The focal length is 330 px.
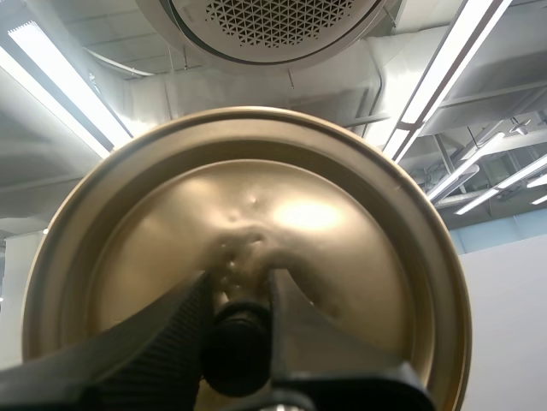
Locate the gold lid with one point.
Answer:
(256, 187)

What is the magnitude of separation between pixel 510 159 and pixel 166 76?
203.20 inches

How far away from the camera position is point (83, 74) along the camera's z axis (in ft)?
4.78

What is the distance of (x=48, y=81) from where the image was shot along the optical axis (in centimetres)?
135.9

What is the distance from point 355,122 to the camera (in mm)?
2496

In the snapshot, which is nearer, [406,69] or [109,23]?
[109,23]

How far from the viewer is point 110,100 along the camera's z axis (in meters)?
2.04

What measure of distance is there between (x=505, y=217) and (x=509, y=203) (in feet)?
0.95

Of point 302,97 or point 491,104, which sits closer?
point 302,97

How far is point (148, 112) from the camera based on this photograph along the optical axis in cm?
213.4

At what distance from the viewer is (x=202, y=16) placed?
1214 millimetres

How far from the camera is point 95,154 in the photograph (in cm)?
225.4

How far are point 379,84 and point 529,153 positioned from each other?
395.3cm

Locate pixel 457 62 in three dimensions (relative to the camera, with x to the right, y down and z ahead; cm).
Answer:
(97.7, -77.6, 180.7)

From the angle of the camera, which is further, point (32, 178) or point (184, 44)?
point (32, 178)

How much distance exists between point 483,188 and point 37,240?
6733 millimetres

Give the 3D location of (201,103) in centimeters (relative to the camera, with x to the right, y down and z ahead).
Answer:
(-50.2, -64.8, 212.8)

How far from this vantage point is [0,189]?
2.36 m
